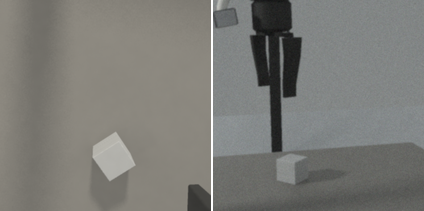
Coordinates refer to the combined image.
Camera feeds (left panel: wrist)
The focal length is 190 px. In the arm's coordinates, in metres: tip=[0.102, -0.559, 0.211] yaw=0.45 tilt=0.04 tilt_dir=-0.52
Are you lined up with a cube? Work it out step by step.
Cube: pixel (112, 156)
Where the gripper would land: (93, 126)
Error right in the image ≈ 0.022 m
Error up in the image ≈ -0.027 m
Image right, in the arm's axes = (cos(yaw), sin(yaw)) = (cos(0.45), sin(0.45)) = (0.900, 0.435)
Image up, in the arm's axes = (-sin(yaw), cos(yaw)) = (-0.435, 0.900)
Move = error right × image right + error up × image up = 0.022 × (0.900, 0.435) + (-0.027) × (-0.435, 0.900) = (0.032, -0.015) m
Target = tip + move = (0.102, -0.559) + (0.032, -0.015) = (0.134, -0.574) m
Distance to move = √(0.032² + (-0.015)²) = 0.035 m
Lined up (within 0.02 m)? 0.035 ≥ 0.02, so no
